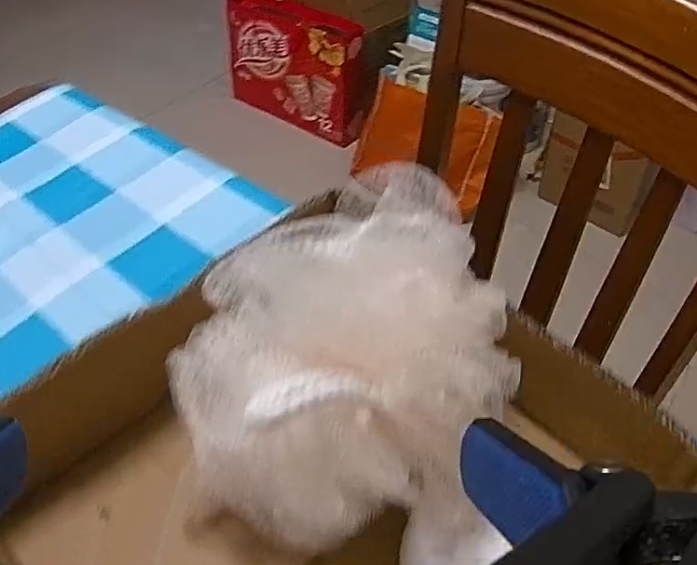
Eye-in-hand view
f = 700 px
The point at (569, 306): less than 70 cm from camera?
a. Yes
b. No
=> b
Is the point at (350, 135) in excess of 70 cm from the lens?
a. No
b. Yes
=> b
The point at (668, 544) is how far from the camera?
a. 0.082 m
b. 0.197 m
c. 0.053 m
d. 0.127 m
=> a
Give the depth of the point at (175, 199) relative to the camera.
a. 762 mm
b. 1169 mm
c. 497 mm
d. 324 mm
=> c
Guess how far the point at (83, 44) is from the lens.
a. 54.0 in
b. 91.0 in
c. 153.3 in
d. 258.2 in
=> b
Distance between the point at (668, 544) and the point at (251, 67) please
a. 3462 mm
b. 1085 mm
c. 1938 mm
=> c
